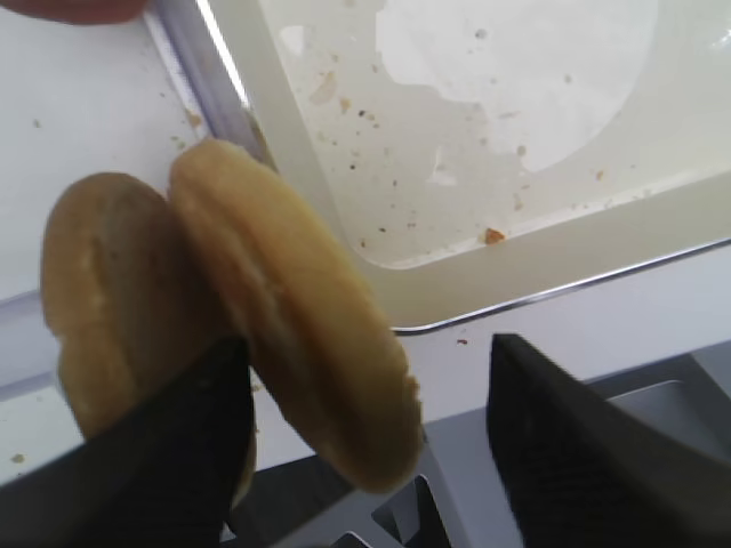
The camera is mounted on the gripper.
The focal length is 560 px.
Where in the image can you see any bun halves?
column 287, row 341
